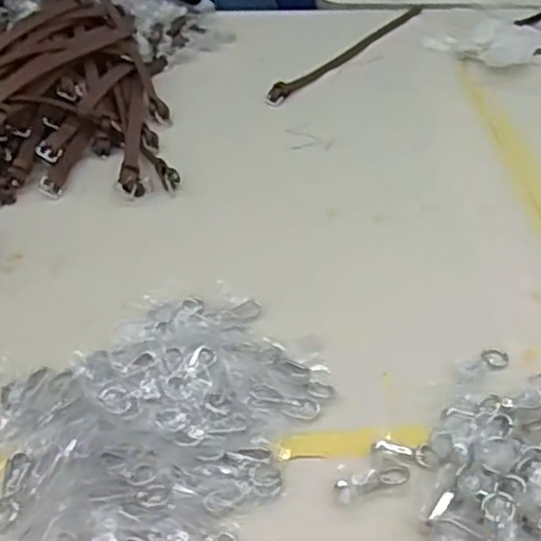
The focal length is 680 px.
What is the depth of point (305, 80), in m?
0.99
